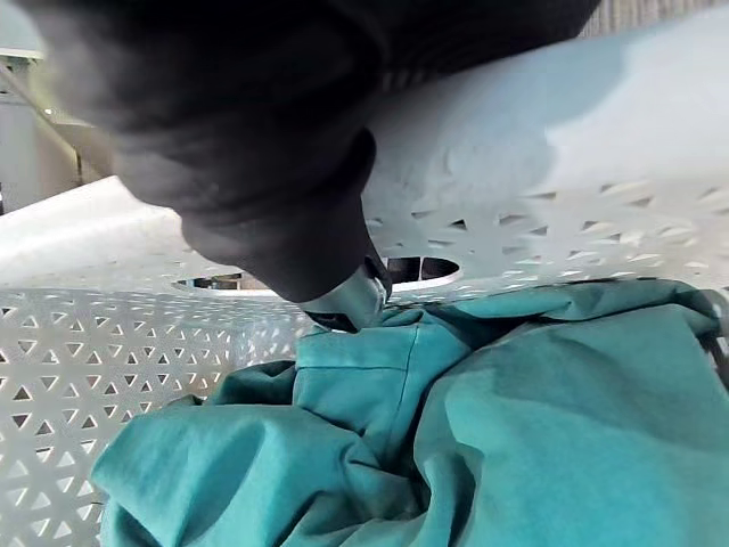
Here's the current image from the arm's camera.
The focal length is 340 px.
<question>Which is nearer to the camera, would you say: the surface at (653, 468) or the surface at (369, 337)?</question>
<answer>Looking at the surface at (653, 468) and the surface at (369, 337), what sits nearer the lens is the surface at (653, 468).</answer>
<question>Which is nearer to the camera, would you say: the surface at (578, 501) or the surface at (24, 378)?</question>
<answer>Looking at the surface at (578, 501) and the surface at (24, 378), what sits nearer the lens is the surface at (578, 501).</answer>
<question>Which is nearer to the camera, would you say: the surface at (459, 16) or the surface at (608, 519)?</question>
<answer>Looking at the surface at (459, 16) and the surface at (608, 519), what sits nearer the lens is the surface at (459, 16).</answer>
